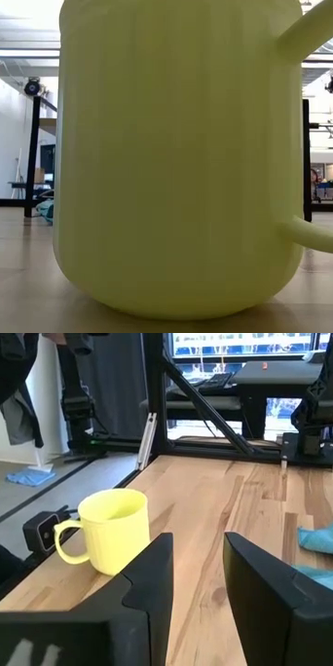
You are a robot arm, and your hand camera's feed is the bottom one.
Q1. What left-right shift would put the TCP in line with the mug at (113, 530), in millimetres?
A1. left 80

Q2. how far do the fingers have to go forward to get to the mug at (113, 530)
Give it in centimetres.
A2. 23.1

